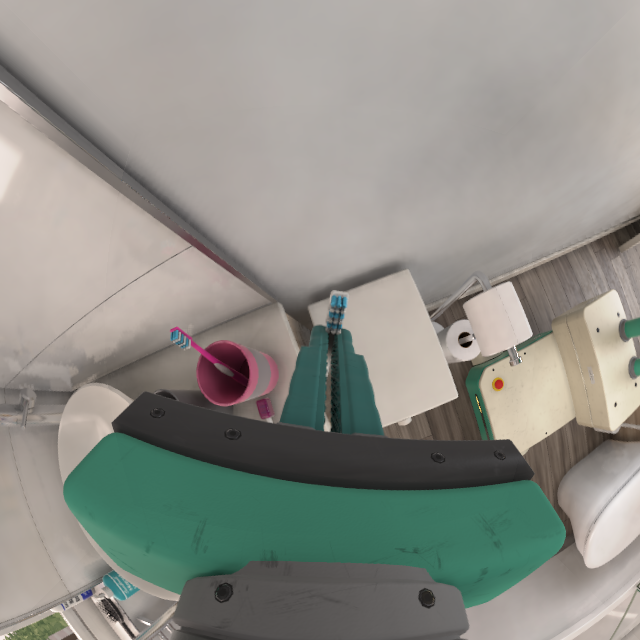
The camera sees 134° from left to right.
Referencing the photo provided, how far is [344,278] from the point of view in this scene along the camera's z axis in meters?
0.469

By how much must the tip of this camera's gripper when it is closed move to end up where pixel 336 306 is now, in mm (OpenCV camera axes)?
(3, -25, -32)

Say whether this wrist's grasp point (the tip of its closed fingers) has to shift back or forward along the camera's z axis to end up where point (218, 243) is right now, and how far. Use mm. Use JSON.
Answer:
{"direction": "forward", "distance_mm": 50}

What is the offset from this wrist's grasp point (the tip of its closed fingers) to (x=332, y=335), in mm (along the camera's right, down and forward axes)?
(2, -5, -11)

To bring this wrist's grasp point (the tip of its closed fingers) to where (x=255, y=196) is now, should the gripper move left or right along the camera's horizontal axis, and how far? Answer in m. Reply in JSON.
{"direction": "left", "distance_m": 0.062}

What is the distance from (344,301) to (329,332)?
2.5cm

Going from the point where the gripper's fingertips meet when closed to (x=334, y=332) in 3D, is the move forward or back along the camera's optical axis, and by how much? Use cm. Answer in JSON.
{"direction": "back", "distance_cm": 2.4}

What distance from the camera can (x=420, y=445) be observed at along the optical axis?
0.073 metres

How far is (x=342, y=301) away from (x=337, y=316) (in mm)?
10

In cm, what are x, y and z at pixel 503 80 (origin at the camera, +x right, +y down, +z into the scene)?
(15.2, -19.9, 12.7)

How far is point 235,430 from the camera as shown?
2.70 inches

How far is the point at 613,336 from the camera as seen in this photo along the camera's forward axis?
0.524 m

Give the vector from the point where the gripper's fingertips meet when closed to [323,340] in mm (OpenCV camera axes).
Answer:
(-5, -3, -33)

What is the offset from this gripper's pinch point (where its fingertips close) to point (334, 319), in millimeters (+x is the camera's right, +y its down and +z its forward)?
(2, -17, -29)

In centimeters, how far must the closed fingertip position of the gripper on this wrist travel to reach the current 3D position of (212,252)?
14.4

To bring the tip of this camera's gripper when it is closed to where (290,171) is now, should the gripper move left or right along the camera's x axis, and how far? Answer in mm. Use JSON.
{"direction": "left", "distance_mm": 31}

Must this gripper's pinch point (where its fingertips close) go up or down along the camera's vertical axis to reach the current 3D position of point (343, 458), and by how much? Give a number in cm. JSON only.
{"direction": "down", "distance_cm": 2.0}

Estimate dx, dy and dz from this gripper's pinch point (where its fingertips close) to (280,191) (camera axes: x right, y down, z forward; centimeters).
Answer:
(-4.2, -12.8, 1.0)

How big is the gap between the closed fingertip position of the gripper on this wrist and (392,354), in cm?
25.6
